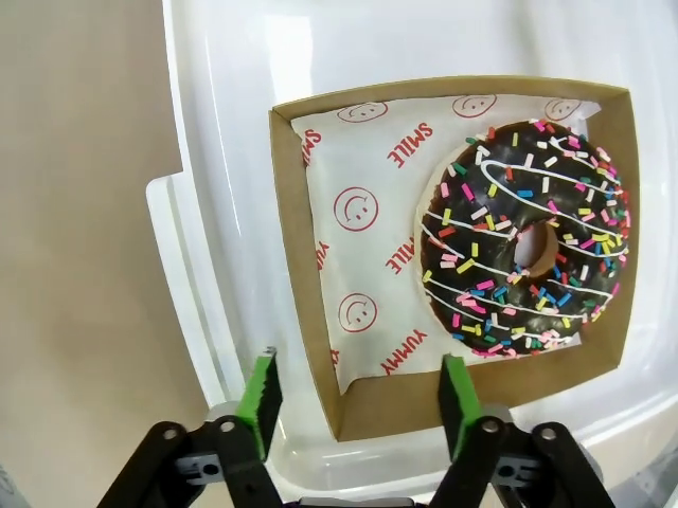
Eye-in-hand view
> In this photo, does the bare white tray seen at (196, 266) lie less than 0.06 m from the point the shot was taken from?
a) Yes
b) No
b) No
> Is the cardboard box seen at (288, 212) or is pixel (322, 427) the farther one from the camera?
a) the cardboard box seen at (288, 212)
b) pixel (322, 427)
b) pixel (322, 427)
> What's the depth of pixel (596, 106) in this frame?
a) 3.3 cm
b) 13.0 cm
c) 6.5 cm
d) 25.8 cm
b) 13.0 cm
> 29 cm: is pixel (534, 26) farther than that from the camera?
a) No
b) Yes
a) No
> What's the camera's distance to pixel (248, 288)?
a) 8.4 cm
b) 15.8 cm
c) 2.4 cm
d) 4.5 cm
b) 15.8 cm
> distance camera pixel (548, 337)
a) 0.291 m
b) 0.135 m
b) 0.135 m
